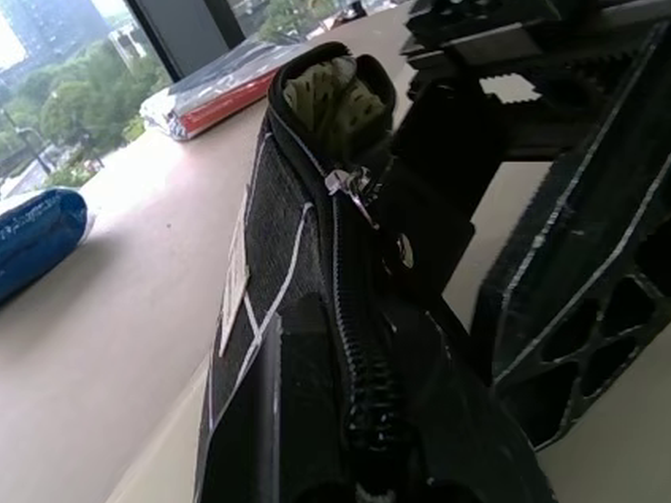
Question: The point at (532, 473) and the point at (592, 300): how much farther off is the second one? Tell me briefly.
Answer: I'd say 2.9 cm.

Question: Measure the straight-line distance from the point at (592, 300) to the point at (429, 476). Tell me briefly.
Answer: About 4.5 cm apart.

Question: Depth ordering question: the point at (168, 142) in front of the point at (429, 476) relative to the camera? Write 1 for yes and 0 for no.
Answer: 0

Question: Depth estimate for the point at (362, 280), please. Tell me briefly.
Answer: It's about 9.2 cm away.

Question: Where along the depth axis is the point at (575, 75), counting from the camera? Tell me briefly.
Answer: Around 13.0 cm.

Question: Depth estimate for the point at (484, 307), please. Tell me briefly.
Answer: 9.2 cm, roughly.

